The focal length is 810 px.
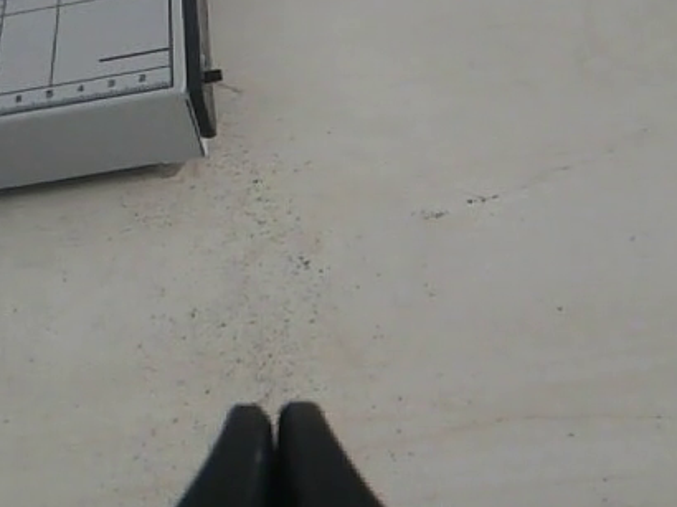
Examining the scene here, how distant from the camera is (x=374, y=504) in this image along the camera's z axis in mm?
89

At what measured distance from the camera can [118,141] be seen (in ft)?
0.854

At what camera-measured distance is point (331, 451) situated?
3.96 inches

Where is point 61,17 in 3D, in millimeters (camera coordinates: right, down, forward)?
(-94, -81, 272)

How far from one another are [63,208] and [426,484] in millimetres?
152

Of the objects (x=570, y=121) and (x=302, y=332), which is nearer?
(x=302, y=332)

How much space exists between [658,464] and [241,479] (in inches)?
5.88

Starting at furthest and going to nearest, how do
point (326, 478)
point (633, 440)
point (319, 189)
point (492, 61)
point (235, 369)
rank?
point (492, 61), point (319, 189), point (235, 369), point (633, 440), point (326, 478)

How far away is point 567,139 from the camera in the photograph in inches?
10.63

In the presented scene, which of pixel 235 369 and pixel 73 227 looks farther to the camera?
pixel 73 227

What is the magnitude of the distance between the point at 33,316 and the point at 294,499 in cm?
18.4

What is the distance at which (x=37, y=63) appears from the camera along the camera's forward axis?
261mm

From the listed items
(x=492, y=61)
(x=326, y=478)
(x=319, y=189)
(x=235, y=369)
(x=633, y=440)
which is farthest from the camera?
(x=492, y=61)

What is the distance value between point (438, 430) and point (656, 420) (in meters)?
0.054

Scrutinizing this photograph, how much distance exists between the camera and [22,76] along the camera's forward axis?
25.8 centimetres

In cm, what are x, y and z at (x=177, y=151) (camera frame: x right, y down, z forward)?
(-5.4, -3.4, 26.8)

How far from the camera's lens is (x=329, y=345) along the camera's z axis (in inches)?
9.25

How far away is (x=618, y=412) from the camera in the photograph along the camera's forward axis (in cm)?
21.8

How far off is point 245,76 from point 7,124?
0.091 m

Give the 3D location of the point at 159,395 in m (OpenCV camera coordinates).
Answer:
(-0.051, 0.041, 0.231)

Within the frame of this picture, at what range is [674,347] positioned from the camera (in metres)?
0.226

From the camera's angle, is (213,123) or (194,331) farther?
(213,123)

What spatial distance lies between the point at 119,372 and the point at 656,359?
14.9 centimetres
